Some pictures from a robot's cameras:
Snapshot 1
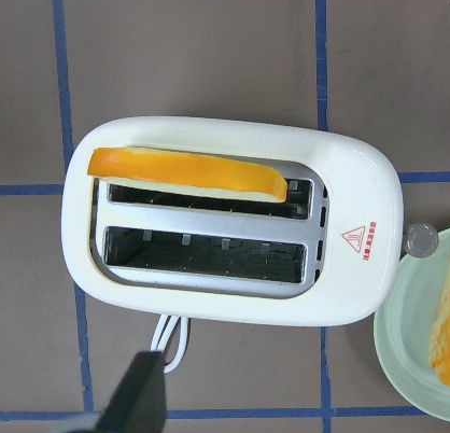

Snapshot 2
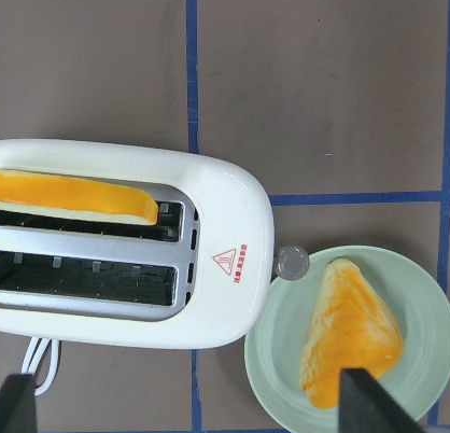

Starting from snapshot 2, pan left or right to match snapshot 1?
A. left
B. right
A. left
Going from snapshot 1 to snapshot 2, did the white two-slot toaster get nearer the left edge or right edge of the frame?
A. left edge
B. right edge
A. left edge
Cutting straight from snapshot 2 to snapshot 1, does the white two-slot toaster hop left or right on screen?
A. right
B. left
A. right
